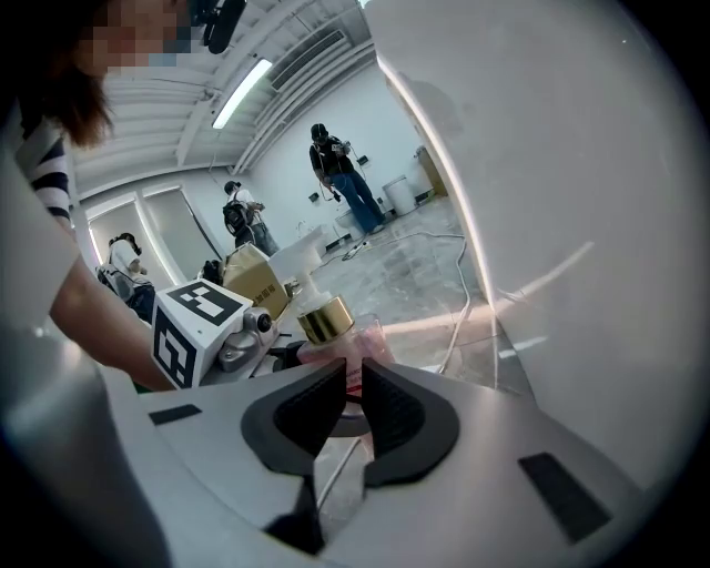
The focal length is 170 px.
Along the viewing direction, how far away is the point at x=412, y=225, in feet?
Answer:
Roughly 4.6 feet
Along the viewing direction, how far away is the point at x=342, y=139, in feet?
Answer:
Roughly 7.6 feet
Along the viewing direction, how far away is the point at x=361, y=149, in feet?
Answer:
Roughly 7.7 feet
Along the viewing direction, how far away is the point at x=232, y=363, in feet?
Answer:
Roughly 0.3 feet
